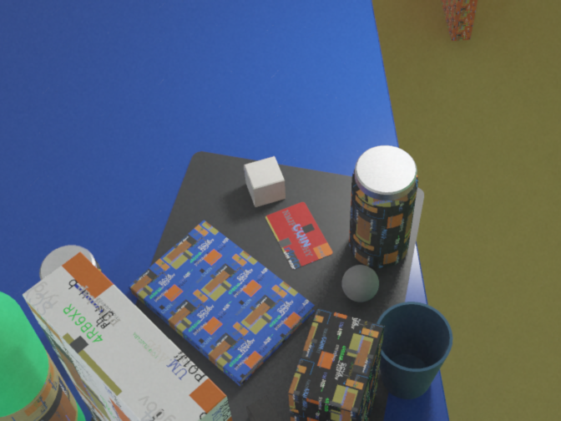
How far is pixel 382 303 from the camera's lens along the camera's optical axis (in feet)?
3.293

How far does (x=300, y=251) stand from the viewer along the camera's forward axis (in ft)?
3.440

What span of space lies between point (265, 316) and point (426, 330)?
185 millimetres

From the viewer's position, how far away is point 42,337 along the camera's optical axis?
0.999 meters

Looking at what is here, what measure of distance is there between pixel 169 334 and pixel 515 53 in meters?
1.812

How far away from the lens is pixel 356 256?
3.383ft

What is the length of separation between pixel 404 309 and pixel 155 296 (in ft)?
0.968

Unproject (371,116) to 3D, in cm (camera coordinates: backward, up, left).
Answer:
(-117.2, 12.8, -12.3)

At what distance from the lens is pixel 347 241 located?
1.055 metres

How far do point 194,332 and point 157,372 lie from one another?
326 millimetres

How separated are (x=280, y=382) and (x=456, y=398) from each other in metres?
1.047

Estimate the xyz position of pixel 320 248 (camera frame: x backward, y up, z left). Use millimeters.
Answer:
(-1050, -46, -48)

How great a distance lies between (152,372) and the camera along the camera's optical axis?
2.134 ft

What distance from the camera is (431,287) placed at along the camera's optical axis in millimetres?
2061

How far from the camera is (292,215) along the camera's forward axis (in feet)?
3.542

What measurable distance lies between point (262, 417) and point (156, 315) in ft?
0.623

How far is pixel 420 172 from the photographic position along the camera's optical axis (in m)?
2.262

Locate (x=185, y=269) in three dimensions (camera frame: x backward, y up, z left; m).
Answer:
(-1.025, -0.070, 0.112)
